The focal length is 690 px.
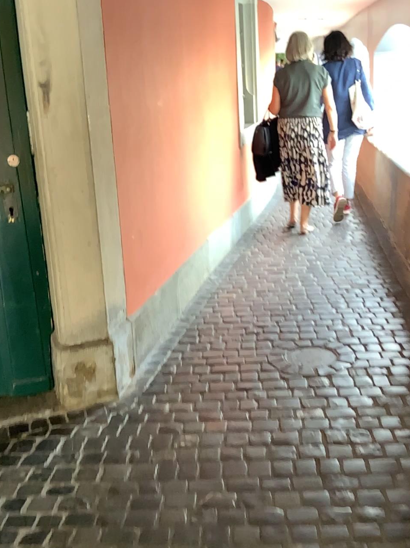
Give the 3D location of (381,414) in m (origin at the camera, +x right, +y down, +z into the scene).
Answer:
(0.74, 0.59, 2.85)

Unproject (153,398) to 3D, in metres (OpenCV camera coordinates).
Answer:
(-0.24, 0.57, 3.17)

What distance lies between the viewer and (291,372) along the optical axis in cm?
330

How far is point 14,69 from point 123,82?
1.66ft

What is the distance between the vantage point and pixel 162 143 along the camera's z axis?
3732 millimetres

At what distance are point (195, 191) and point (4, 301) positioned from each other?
68.0 inches

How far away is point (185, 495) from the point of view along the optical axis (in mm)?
2440

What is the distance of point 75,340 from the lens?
301cm

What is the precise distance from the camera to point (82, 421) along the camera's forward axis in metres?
3.00

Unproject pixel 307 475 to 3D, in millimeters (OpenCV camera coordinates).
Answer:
(375, 735, 2488)

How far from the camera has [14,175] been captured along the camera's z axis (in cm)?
293

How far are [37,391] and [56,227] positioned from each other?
0.83 metres

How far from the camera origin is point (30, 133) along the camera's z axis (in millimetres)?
2733

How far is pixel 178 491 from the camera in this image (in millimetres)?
2461

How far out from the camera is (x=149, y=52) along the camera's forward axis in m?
3.49

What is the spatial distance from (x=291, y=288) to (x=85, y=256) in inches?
72.6

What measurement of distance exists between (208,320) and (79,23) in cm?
185
